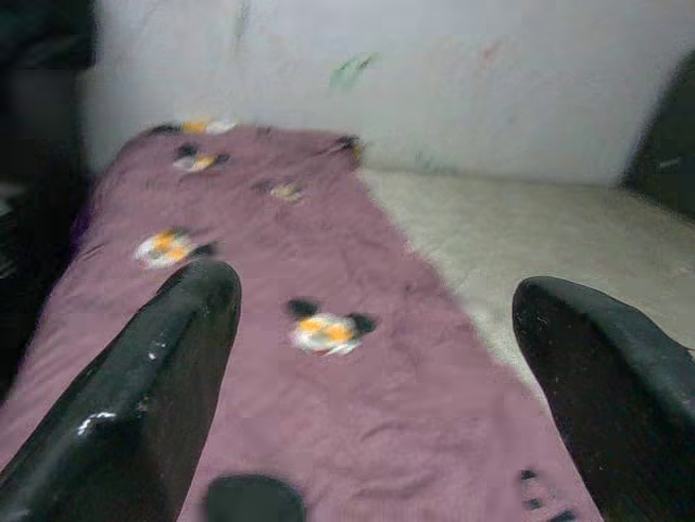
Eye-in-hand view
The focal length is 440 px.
Looking through the camera, the surface at column 39, row 402 is about 0.491 m away.
Looking through the camera, the surface at column 350, row 495 is about 0.443 m away.
Looking through the camera, the surface at column 386, row 235 is about 0.951 m away.
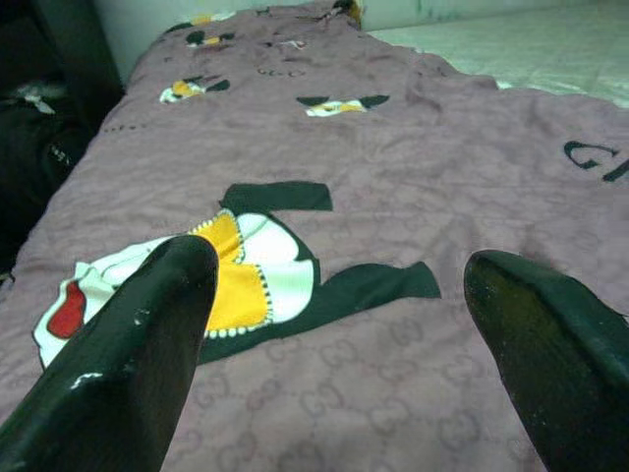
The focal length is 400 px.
Looking through the camera, the surface at column 179, row 176 is about 0.442 m away.
Looking through the camera, the surface at column 462, row 128 is about 0.472 m away.
Looking through the camera, the surface at column 538, row 279 is about 0.075 m away.
